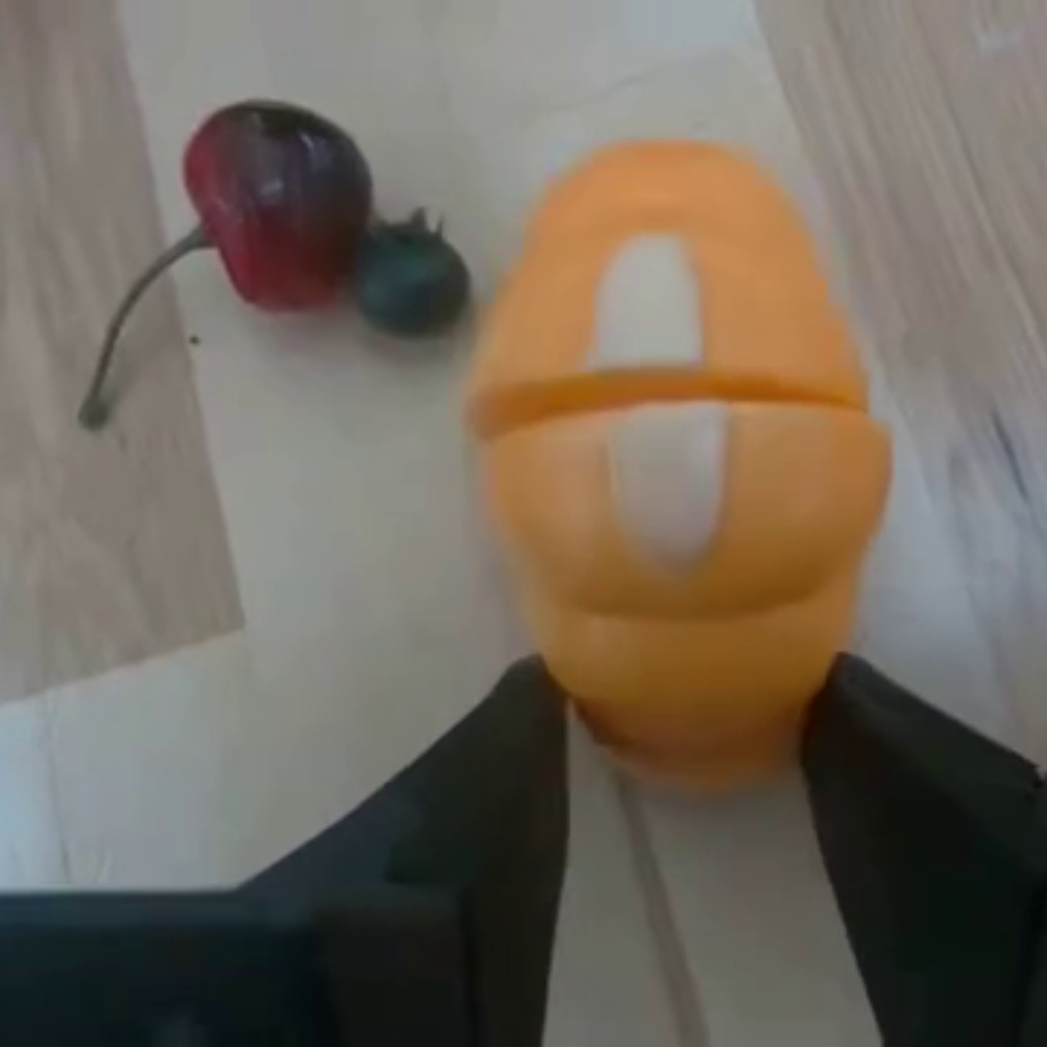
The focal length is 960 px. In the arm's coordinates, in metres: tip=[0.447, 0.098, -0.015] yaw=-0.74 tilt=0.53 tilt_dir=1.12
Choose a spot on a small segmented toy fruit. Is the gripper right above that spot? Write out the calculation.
Small segmented toy fruit: at (679, 469)
Going straight down, the gripper lands at: (690, 691)
Offset right in the image ≈ 0.001 m
Offset up in the image ≈ 0.020 m
Image right, in the arm's axes = (cos(yaw), sin(yaw)) = (cos(-0.74), sin(-0.74)) = (0.738, -0.674)
Image up, in the arm's axes = (-sin(yaw), cos(yaw)) = (0.674, 0.738)
Move = offset right · image right + offset up · image up = 0.001 · (0.738, -0.674) + 0.020 · (0.674, 0.738) = (0.014, 0.014) m
Target = tip + move = (0.447, 0.098) + (0.014, 0.014) = (0.461, 0.112) m
Length of the move = √(0.014² + 0.014²) = 0.01980 m
Lined up (within 0.02 m)? 0.01980 < 0.02, so yes
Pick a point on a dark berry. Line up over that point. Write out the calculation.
Dark berry: at (411, 280)
Going straight down, the gripper lands at: (690, 691)
Offset right in the image ≈ -0.030 m
Offset up in the image ≈ 0.047 m
Image right, in the arm's axes = (cos(yaw), sin(yaw)) = (cos(-0.74), sin(-0.74)) = (0.738, -0.674)
Image up, in the arm's axes = (-sin(yaw), cos(yaw)) = (0.674, 0.738)
Move = offset right · image right + offset up · image up = -0.030 · (0.738, -0.674) + 0.047 · (0.674, 0.738) = (0.010, 0.055) m
Target = tip + move = (0.447, 0.098) + (0.010, 0.055) = (0.457, 0.153) m
Length of the move = √(0.010² + 0.055²) = 0.056 m
Lined up already (within 0.02 m)? 0.056 ≥ 0.02, so no
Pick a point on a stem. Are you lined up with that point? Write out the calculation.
Stem: at (158, 274)
Going straight down, the gripper lands at: (690, 691)
Offset right in the image ≈ -0.067 m
Offset up in the image ≈ 0.053 m
Image right, in the arm's axes = (cos(yaw), sin(yaw)) = (cos(-0.74), sin(-0.74)) = (0.738, -0.674)
Image up, in the arm's axes = (-sin(yaw), cos(yaw)) = (0.674, 0.738)
Move = offset right · image right + offset up · image up = -0.067 · (0.738, -0.674) + 0.053 · (0.674, 0.738) = (-0.014, 0.084) m
Target = tip + move = (0.447, 0.098) + (-0.014, 0.084) = (0.433, 0.182) m
Length of the move = √((-0.014)² + 0.084²) = 0.085 m
Lined up (within 0.02 m)? 0.085 ≥ 0.02, so no
